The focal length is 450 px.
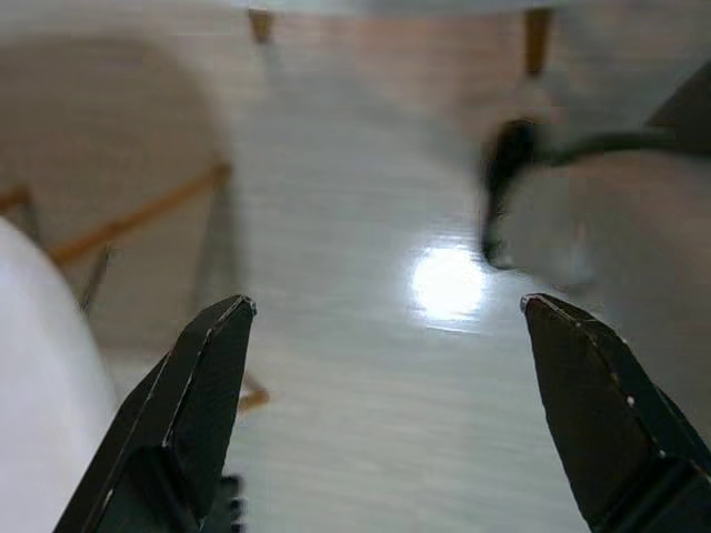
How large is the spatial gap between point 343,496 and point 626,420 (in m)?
0.84

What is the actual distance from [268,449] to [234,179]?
47.9 centimetres

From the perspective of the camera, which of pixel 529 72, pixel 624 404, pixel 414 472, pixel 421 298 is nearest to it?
pixel 624 404

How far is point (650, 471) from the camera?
0.216ft

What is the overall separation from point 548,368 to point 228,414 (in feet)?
0.22

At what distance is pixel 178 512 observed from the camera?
7.2 centimetres

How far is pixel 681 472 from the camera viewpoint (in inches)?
2.50

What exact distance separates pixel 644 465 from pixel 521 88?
58.9 cm

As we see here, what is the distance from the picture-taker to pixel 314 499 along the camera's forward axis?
0.82 meters

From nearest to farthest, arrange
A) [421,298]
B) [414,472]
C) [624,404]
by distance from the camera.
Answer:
[624,404]
[421,298]
[414,472]

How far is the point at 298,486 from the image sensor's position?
82.2 cm

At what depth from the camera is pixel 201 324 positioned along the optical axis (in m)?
0.09

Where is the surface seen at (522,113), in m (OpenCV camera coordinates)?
(0.210, -0.195, 0.579)

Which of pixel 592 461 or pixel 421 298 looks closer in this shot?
pixel 592 461

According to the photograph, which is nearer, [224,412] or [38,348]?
[224,412]

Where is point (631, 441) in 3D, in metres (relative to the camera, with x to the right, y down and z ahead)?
(0.042, 0.027, 0.069)

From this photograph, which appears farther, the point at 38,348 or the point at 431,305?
the point at 431,305

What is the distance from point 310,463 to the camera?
2.644 ft

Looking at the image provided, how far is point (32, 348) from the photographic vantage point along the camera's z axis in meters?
0.30

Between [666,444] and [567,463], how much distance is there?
0.086ft

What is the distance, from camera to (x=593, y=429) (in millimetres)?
79

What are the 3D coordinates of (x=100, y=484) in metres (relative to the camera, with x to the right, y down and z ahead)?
(-0.034, 0.029, 0.060)

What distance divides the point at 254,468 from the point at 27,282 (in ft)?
2.11
